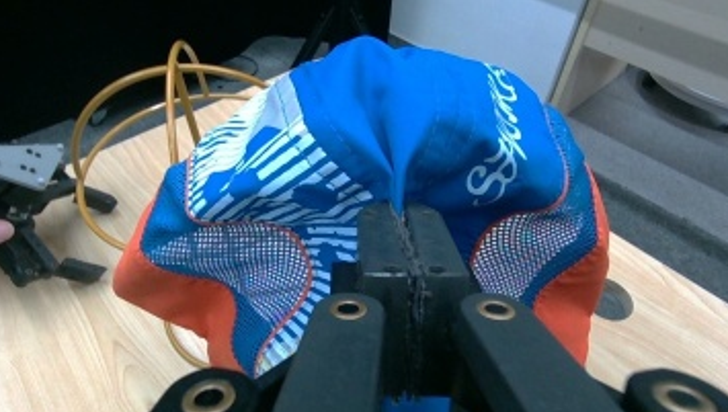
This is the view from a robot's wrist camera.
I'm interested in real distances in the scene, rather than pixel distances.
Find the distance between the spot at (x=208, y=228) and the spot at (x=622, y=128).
1844 millimeters
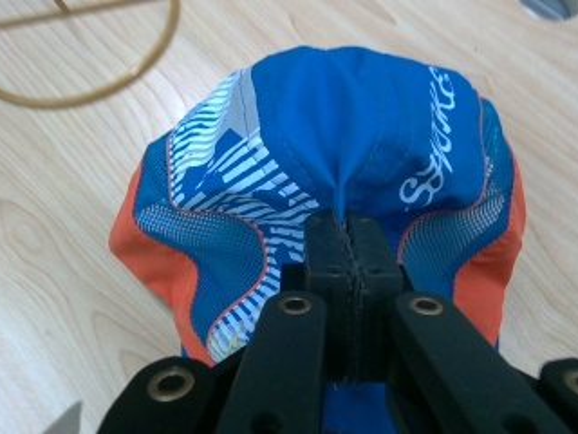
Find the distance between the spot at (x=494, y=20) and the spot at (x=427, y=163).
232 millimeters
